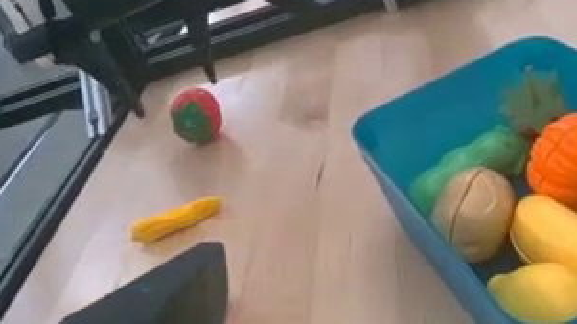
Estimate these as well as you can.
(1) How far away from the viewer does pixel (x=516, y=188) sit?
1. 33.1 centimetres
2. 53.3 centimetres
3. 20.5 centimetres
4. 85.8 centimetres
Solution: 1
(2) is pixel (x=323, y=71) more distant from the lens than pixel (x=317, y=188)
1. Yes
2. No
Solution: 1
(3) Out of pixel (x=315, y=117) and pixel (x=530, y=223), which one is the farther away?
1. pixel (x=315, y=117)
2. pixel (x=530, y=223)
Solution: 1
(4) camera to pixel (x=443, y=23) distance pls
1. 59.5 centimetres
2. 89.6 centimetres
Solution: 1
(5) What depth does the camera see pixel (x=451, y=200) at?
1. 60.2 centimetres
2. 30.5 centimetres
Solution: 2
